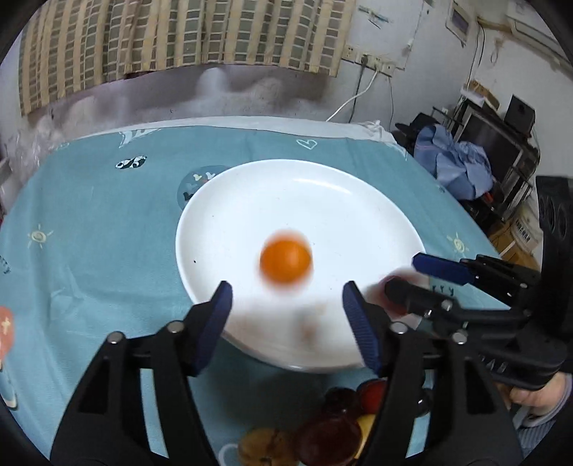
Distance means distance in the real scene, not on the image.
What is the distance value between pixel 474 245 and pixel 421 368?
0.357 meters

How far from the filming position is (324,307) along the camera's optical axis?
181 millimetres

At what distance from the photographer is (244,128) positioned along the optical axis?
15.48 inches

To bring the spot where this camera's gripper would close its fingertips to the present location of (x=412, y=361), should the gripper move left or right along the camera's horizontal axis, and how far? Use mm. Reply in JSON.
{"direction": "right", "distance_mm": 41}

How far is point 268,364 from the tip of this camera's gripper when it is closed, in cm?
7.0

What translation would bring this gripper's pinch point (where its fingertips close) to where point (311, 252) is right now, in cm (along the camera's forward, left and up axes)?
(9.0, -2.6, 0.9)

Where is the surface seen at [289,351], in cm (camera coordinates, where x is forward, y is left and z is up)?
(13.7, -0.2, -8.7)

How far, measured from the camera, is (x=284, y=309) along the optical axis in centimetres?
17.3

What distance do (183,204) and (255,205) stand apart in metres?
0.086

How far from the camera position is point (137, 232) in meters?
0.195

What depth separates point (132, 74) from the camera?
47.2 cm

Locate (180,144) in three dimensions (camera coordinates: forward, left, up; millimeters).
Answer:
(321, 179, 140)

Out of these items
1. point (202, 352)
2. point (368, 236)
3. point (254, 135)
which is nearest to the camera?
point (202, 352)

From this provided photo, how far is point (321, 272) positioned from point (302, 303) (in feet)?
0.128

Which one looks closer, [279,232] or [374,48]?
[279,232]

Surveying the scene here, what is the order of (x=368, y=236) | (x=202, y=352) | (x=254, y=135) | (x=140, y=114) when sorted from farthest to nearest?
(x=140, y=114), (x=254, y=135), (x=368, y=236), (x=202, y=352)

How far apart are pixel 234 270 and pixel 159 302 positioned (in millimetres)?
74

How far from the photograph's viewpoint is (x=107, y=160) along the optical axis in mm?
263

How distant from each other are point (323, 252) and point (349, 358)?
0.115m

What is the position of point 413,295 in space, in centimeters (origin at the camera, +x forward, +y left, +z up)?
(11.5, -7.8, -4.2)

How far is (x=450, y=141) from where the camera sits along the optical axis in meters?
0.843

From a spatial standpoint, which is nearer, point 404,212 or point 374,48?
point 404,212

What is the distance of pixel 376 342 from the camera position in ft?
0.231

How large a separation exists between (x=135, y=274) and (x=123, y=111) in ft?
2.946

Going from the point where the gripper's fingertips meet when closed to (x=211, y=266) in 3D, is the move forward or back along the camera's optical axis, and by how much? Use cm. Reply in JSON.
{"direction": "forward", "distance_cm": 5.2}

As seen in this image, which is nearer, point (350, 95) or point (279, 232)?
point (279, 232)

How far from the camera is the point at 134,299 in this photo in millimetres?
150
